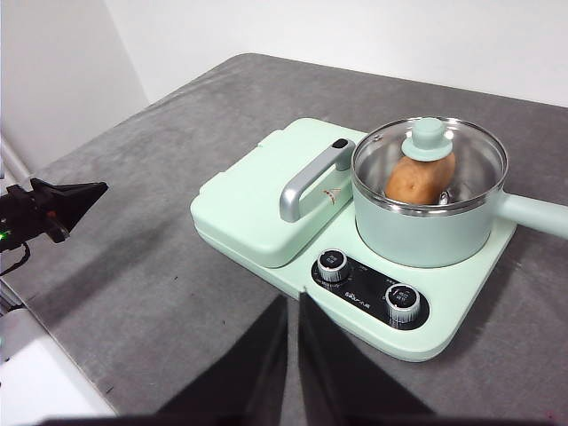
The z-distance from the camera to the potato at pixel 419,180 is 42.1 cm.
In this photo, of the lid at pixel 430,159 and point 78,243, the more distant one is point 78,243.
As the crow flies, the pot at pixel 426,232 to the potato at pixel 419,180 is 6.0 cm.
